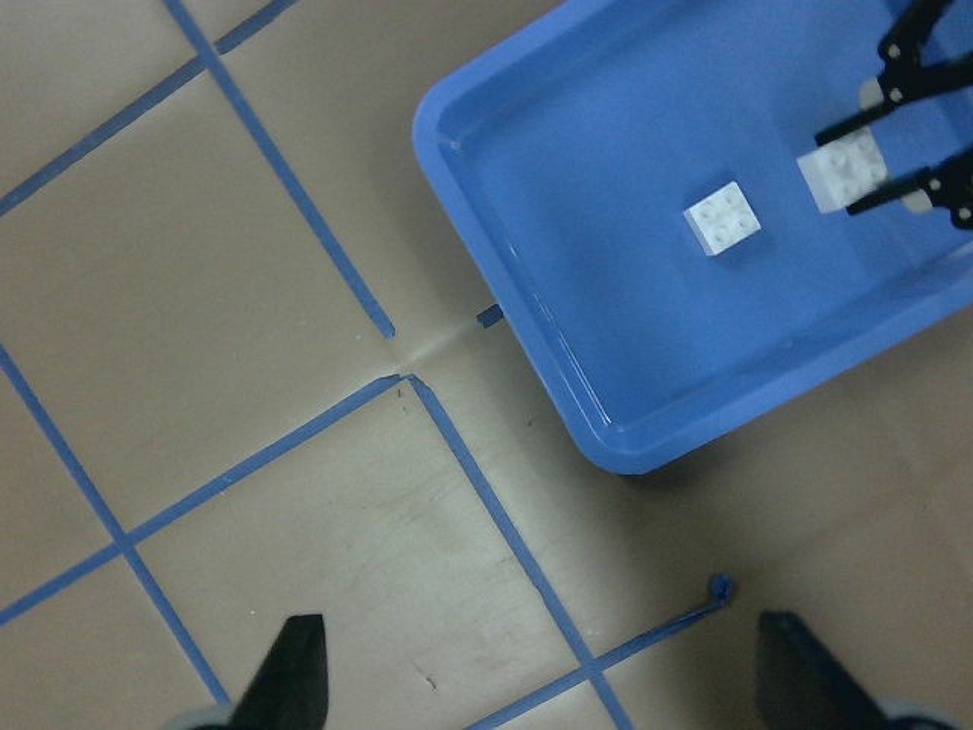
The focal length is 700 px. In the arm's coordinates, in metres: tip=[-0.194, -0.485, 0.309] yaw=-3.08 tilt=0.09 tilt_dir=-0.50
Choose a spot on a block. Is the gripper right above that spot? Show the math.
Block: at (721, 219)
Going straight down, the gripper lands at: (543, 424)
Offset right in the image: about 0.113 m
Offset up in the image: about 0.131 m
Image right, in the arm's axes = (cos(yaw), sin(yaw)) = (cos(-3.08), sin(-3.08)) = (-0.998, -0.062)
Image up, in the arm's axes = (-sin(yaw), cos(yaw)) = (0.062, -0.998)
Move = offset right * image right + offset up * image up = 0.113 * (-0.998, -0.062) + 0.131 * (0.062, -0.998) = (-0.105, -0.138) m
New position = tip + move = (-0.194, -0.485) + (-0.105, -0.138) = (-0.299, -0.623) m
Distance to move = sqrt((-0.105)^2 + (-0.138)^2) = 0.173 m
Lined up (within 0.02 m)? 0.173 >= 0.02, so no
